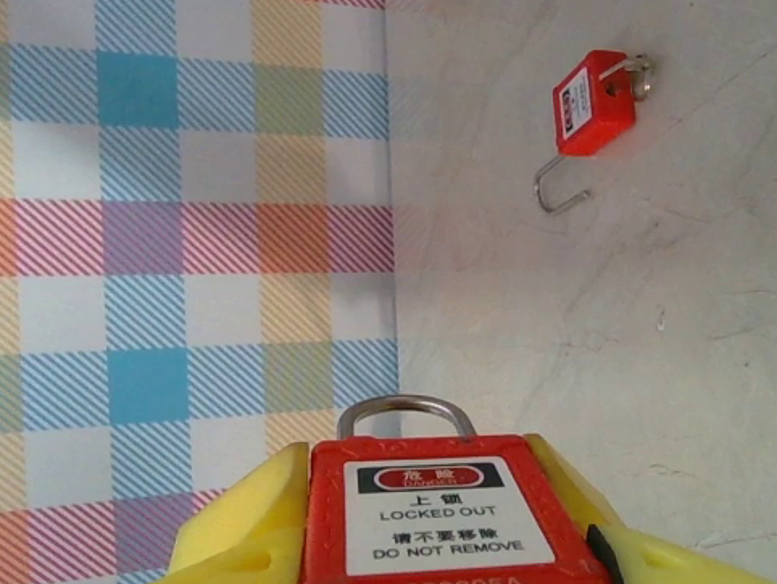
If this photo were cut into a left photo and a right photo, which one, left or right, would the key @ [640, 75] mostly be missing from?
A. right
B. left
B. left
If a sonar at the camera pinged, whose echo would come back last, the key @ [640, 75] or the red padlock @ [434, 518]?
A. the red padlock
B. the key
B. the key
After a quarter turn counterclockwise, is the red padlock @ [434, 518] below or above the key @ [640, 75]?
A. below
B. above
A. below
